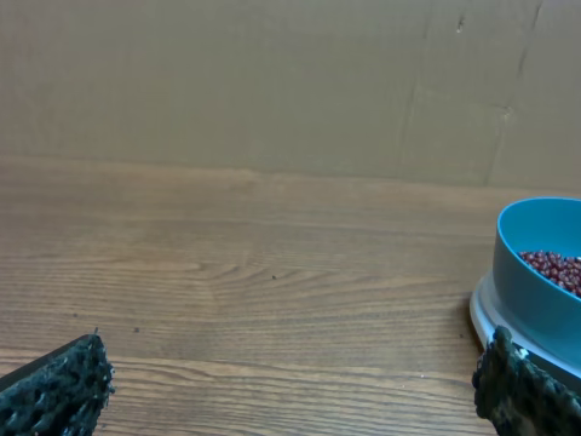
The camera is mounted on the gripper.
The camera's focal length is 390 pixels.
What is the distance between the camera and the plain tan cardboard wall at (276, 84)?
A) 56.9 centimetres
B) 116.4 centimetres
A) 56.9 centimetres
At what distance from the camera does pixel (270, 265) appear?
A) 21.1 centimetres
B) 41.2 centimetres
B) 41.2 centimetres
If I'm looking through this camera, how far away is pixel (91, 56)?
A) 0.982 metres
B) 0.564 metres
B) 0.564 metres
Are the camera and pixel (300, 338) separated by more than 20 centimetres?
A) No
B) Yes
B) Yes
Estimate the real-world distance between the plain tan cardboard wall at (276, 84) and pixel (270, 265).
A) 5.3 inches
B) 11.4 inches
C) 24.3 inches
B) 11.4 inches
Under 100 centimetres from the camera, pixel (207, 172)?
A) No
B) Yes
B) Yes
